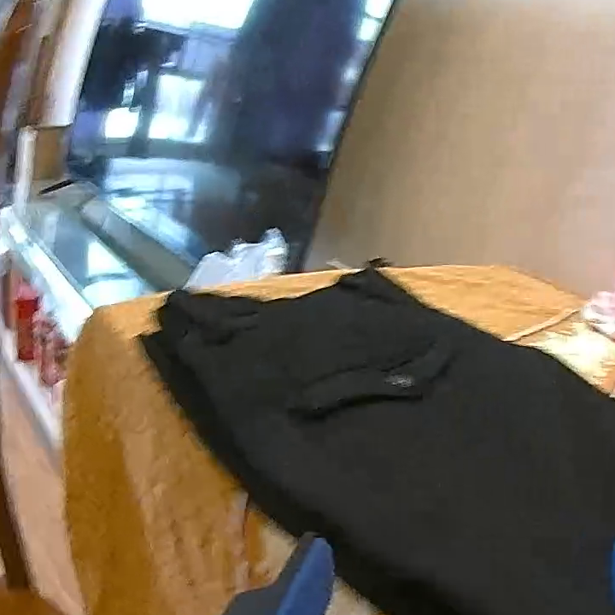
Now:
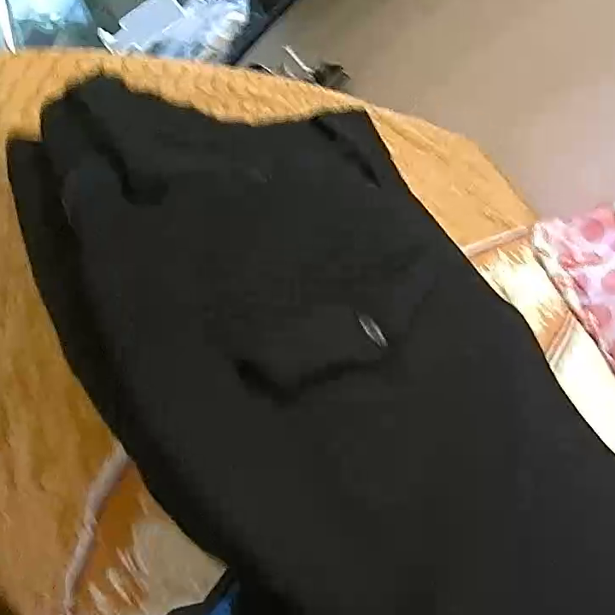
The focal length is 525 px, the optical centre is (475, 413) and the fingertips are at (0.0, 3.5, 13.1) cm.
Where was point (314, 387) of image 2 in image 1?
[348, 410]
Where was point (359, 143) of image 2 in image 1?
[373, 287]
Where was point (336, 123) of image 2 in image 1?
[355, 281]
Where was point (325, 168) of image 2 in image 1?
[350, 305]
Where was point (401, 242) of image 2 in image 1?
[420, 332]
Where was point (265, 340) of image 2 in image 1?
[305, 393]
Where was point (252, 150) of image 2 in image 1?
[290, 308]
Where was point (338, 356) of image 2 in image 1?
[366, 392]
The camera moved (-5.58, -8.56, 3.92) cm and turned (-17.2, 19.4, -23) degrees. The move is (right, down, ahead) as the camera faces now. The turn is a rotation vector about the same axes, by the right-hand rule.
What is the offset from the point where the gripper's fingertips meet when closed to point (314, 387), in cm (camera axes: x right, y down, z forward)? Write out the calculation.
Match in image 1: (348, 410)
Lens distortion: small
With the camera's turn undone = (348, 410) rotated by (17.2, -19.4, 23) degrees = (172, 132)
Disparity in y = 132 - 387 = -255 px
Pixels from centre = 132 - 413 = -281 px
Depth = (focal length * move down - pixels from centre * move ahead) / disparity = (525 * (-8.56) - (-281) * 3.92) / (-255) = (-4494 - (-1101.52)) / (-255) = -3392.48 / (-255) = 13.3 cm
Right of the camera = (x - centre x) * depth / focal length = (314 - 475) * 13.3 / 525 = -4.1 cm
Down from the camera = (y - centre y) * depth / focal length = (387 - 413) * 13.3 / 525 = -0.7 cm
Offset = (right, down, depth) - fingertips = (-4.1, -0.7, 13.3) - (0.0, 3.5, 13.1) = (-4.1, -4.2, 0.2) cm
Between the fingers? no
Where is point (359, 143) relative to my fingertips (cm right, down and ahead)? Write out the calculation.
Match in image 1: (373, 287)
Lens distortion: too large to triangulate
Depth: about 22.4 cm
Right of the camera: about -5.6 cm
Down from the camera: about -12.9 cm
Offset = (right, down, depth) - fingertips = (-5.6, -12.9, 22.4) - (0.0, 3.5, 13.1) = (-5.6, -16.4, 9.3) cm
Between the fingers? no
